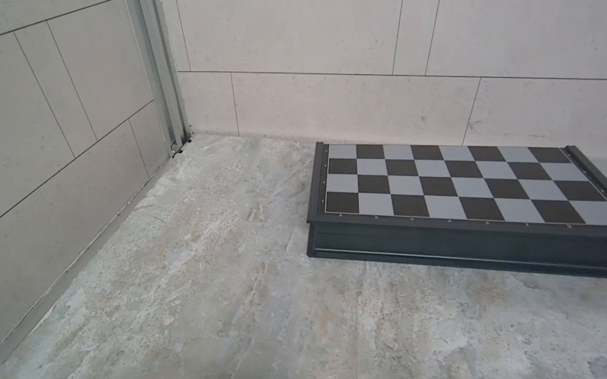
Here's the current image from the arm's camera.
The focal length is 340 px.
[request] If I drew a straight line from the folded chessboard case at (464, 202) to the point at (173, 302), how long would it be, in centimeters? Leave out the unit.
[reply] 25.1
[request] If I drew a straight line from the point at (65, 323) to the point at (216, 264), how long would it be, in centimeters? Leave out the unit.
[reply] 12.4
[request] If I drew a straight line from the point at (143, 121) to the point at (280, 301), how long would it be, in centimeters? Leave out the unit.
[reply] 32.8
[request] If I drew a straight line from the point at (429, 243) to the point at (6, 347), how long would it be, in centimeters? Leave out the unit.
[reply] 36.8
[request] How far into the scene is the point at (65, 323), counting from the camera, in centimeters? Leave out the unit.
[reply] 24.9
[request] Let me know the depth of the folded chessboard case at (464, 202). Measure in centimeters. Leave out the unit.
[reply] 29.5
